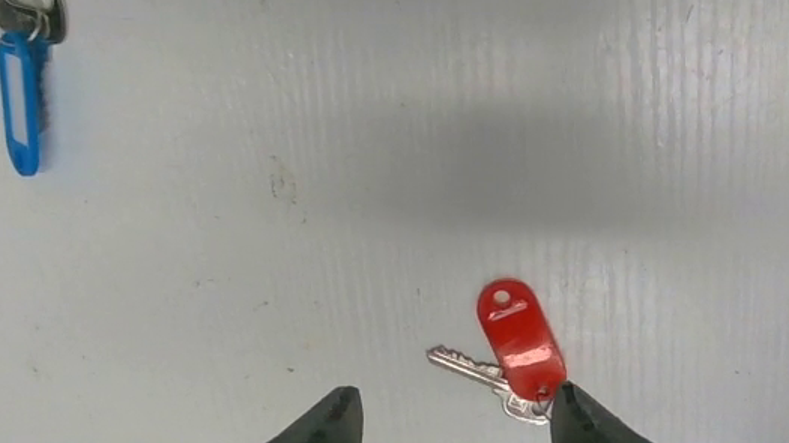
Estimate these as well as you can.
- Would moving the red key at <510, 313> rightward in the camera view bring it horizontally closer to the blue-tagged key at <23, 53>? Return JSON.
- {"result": "no"}
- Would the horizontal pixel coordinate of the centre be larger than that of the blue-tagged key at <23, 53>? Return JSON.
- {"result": "yes"}
